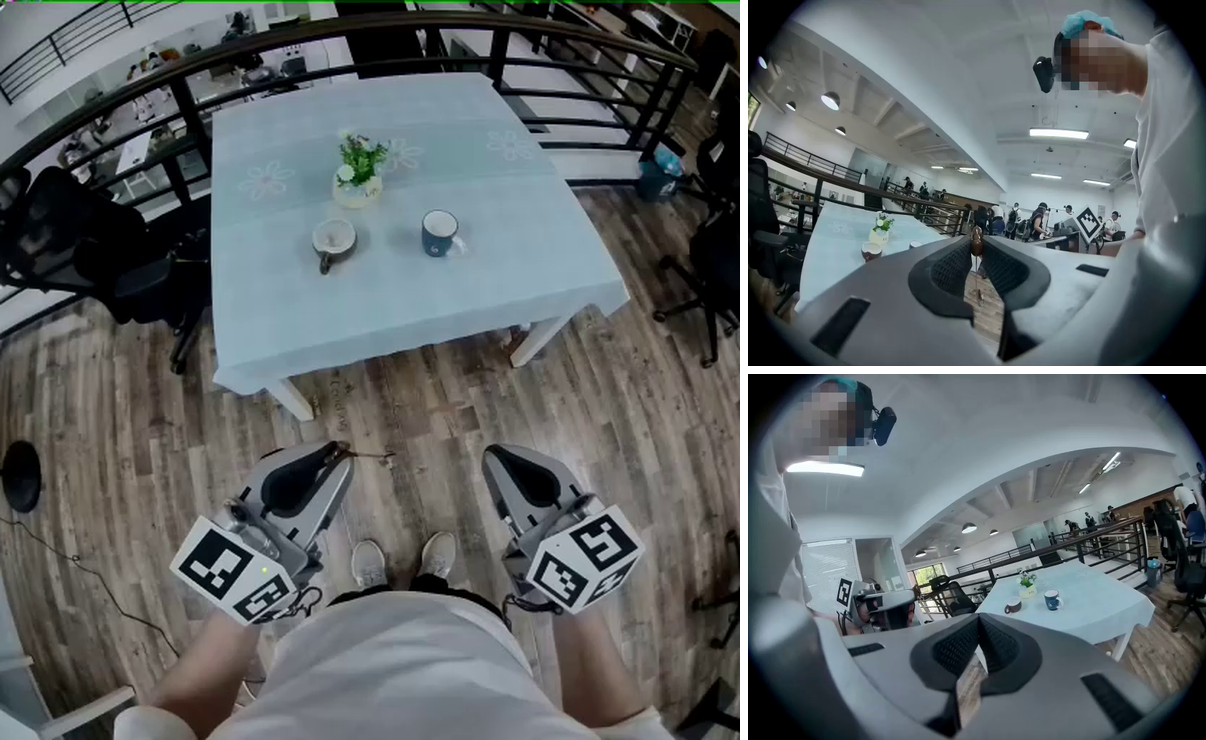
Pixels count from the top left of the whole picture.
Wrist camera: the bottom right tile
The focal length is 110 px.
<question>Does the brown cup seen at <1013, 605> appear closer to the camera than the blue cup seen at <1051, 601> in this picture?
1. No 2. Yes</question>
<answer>1</answer>
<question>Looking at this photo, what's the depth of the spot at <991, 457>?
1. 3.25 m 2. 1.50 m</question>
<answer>2</answer>
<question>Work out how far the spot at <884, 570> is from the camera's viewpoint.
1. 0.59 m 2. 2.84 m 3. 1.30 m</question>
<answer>2</answer>
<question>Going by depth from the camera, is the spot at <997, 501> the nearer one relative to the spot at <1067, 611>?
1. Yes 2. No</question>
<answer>2</answer>
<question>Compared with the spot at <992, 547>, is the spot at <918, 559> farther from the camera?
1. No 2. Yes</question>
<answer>1</answer>
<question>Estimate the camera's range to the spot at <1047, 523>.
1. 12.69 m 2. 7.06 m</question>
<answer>2</answer>
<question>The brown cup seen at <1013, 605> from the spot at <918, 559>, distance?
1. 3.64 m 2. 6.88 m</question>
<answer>2</answer>
